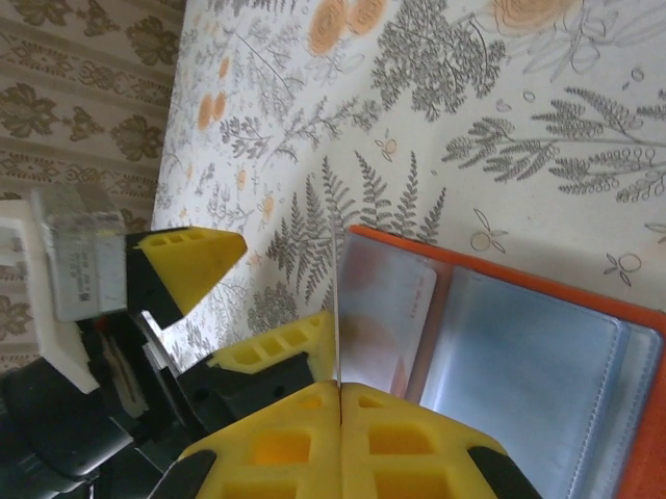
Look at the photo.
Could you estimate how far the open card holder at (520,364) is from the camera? approximately 13.7 centimeters
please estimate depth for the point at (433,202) approximately 18.5 centimeters
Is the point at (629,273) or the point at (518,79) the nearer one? the point at (629,273)
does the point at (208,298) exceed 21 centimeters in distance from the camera yes
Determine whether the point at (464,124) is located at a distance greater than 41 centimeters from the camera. no
